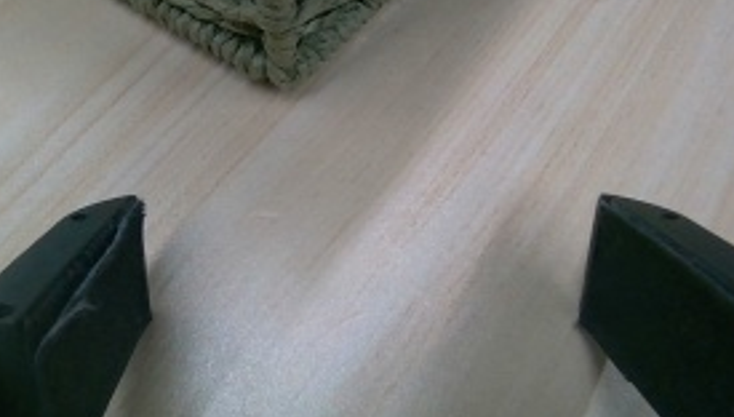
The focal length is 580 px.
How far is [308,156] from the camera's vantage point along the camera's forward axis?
0.386 feet

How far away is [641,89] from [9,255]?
0.136 meters

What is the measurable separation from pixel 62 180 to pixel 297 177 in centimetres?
4.7

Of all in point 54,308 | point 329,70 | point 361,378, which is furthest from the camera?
point 329,70

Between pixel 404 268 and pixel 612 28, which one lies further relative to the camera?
pixel 612 28

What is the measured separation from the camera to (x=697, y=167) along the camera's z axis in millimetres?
125

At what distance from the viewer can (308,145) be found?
0.391 feet

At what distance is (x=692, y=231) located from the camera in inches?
3.05

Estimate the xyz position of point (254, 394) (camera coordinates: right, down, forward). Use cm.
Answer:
(-1.9, 3.1, 9.6)

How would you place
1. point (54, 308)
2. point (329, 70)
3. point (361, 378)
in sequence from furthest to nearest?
point (329, 70) > point (361, 378) > point (54, 308)

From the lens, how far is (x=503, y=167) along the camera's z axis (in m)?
0.121

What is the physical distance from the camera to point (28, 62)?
0.123m

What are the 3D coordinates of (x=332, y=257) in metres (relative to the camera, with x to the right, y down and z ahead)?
(-0.007, 0.009, 0.108)

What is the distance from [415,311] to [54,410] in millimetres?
62

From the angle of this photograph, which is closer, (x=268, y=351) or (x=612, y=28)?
(x=268, y=351)

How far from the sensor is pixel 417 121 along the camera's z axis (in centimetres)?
12.5

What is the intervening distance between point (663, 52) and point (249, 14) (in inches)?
3.78

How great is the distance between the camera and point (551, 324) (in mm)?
107

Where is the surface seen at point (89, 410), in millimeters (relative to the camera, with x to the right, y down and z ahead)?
(-34, 25, 68)

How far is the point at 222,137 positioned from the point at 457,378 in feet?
0.214

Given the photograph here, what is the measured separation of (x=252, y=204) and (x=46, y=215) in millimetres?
40

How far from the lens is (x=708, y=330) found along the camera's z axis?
0.220 feet

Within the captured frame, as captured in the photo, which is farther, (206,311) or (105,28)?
(105,28)
